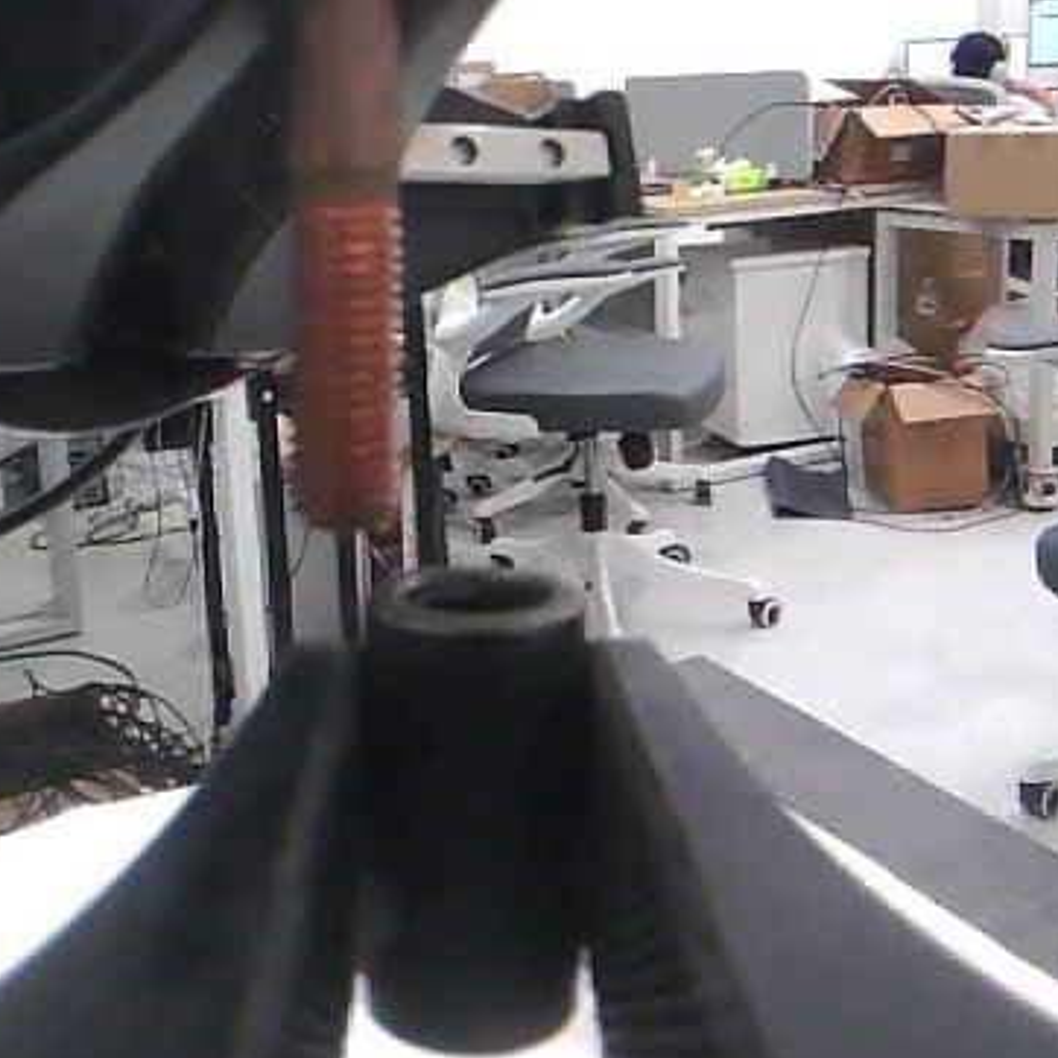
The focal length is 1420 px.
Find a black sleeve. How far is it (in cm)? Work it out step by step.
Position in the image: (472, 843)
Opposite edges: (477, 568), (477, 1053)
Span in pixels = 1053 - 568 = 485 px
Real span ≈ 3.4 cm
Depth = focal length * real span / span in pixels = 1420 * 3.4 / 485 = 10.0 cm
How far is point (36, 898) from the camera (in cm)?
61.2
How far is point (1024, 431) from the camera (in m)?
3.390
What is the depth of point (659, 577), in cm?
297.2
